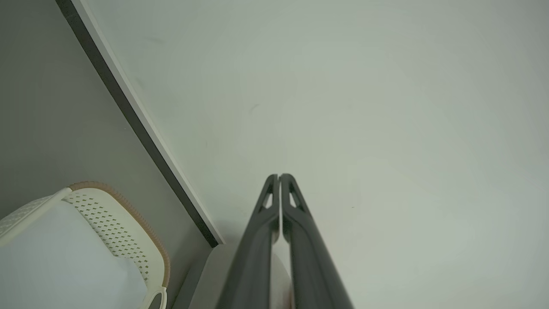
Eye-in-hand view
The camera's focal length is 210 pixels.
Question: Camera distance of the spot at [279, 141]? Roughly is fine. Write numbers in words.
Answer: sixty-one centimetres

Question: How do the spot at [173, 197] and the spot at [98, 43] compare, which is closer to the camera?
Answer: the spot at [98, 43]

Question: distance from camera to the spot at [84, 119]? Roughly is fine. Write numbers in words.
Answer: forty-eight centimetres

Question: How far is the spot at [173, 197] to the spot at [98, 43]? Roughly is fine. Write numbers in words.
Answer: forty-eight centimetres

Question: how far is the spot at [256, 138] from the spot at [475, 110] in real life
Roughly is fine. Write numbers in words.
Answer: fifty-seven centimetres

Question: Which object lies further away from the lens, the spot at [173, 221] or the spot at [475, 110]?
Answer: the spot at [173, 221]

